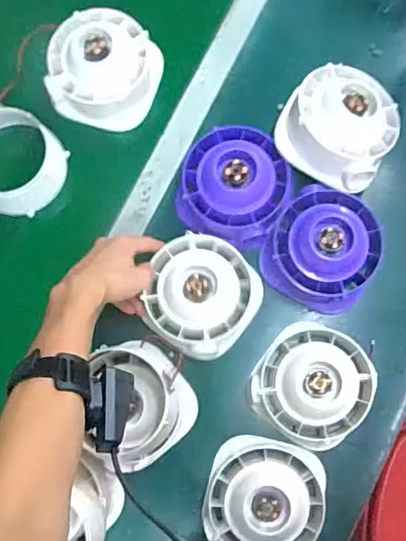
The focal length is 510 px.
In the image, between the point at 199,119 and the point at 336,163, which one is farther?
the point at 199,119

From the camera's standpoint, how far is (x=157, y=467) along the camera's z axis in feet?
1.957

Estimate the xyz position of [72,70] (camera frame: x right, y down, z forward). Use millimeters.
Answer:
(-162, -247, 688)

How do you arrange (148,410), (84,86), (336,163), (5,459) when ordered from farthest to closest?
(84,86), (336,163), (148,410), (5,459)

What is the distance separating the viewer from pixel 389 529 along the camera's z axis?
821 mm

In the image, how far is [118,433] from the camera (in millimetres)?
413

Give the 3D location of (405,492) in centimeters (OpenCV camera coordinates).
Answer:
(35.7, 39.1, 84.0)

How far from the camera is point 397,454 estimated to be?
2.794 feet

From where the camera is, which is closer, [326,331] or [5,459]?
[5,459]

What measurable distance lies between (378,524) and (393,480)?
0.264 ft

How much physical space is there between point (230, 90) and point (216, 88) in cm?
1.8

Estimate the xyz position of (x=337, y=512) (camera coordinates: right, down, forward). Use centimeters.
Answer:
(16.1, 29.0, 57.0)

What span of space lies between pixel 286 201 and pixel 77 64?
0.314m

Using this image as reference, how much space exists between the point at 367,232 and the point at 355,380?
17.6 cm

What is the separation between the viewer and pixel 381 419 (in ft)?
1.893

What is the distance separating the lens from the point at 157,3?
0.945 metres

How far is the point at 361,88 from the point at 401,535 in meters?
0.716

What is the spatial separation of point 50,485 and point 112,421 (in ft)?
0.313

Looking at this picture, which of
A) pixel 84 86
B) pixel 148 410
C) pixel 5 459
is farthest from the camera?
pixel 84 86

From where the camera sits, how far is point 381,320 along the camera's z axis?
2.143ft

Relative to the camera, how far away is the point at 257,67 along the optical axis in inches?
28.06

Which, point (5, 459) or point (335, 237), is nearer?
point (5, 459)

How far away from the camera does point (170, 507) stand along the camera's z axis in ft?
1.915
